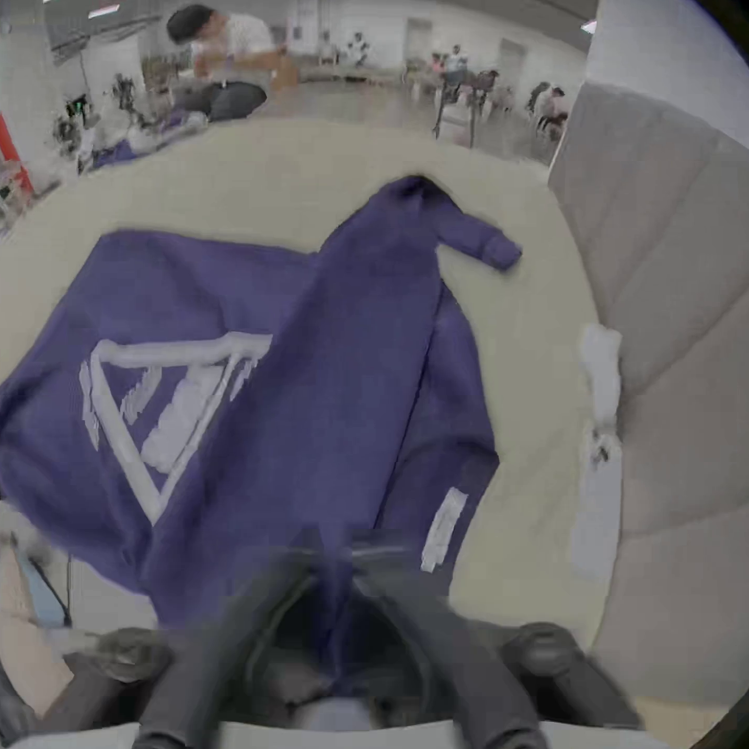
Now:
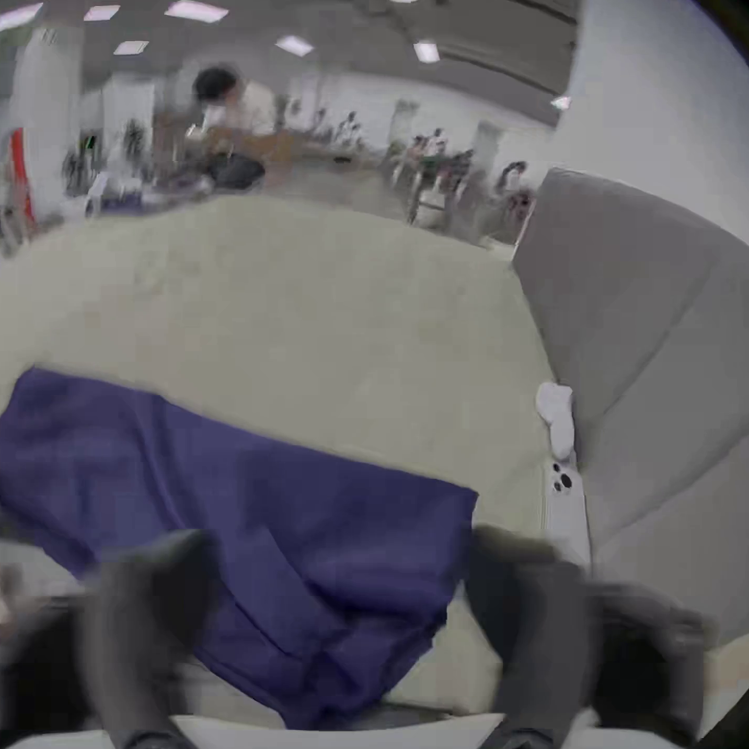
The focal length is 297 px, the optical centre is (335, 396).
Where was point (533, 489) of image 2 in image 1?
[569, 462]
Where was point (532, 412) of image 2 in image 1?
[576, 362]
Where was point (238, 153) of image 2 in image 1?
[233, 81]
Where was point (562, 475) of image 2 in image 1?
[599, 448]
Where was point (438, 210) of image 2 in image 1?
[463, 125]
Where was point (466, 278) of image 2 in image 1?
[498, 197]
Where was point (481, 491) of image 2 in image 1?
[504, 459]
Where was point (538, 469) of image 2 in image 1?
[577, 435]
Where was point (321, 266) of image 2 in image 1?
[326, 188]
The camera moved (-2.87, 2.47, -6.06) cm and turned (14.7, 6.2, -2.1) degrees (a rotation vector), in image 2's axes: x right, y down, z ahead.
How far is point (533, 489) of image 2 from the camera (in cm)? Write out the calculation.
In image 1: (569, 462)
Lens distortion: too large to triangulate
Depth by eye ≈ 30.3 cm
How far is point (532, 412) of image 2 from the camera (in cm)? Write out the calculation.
In image 1: (576, 362)
Lens distortion: too large to triangulate
Depth by eye ≈ 39.3 cm
